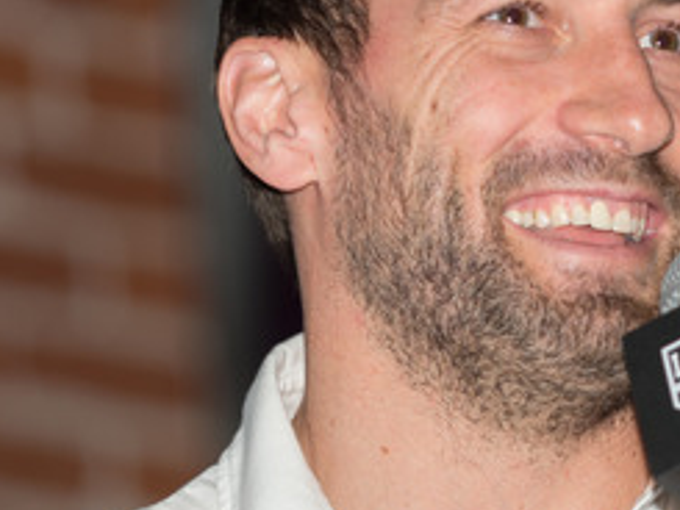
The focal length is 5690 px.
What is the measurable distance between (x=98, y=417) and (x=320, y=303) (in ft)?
6.75

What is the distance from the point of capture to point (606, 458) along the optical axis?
455 cm

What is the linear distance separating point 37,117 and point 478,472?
8.25ft

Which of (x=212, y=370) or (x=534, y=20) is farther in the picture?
(x=212, y=370)

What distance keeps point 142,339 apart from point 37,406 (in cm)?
27

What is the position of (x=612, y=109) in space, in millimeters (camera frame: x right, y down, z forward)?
(211, -113, 4408)

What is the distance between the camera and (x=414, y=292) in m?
4.57

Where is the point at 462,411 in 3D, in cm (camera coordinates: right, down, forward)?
(10, 13, 456)

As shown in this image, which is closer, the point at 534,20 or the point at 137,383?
the point at 534,20

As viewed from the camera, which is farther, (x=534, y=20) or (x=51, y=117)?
(x=51, y=117)

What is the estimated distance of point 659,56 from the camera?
4.66 metres

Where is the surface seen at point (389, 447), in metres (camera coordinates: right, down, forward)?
(0.04, 0.15, 4.58)

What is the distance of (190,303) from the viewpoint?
7.11 m

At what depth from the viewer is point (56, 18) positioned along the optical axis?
23.1ft

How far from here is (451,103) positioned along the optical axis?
455 centimetres

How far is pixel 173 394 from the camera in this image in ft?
23.0

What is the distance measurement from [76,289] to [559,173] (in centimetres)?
259

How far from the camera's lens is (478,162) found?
14.7 feet

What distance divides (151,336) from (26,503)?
391 millimetres

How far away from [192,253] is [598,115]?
276 centimetres

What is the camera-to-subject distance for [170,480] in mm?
6959
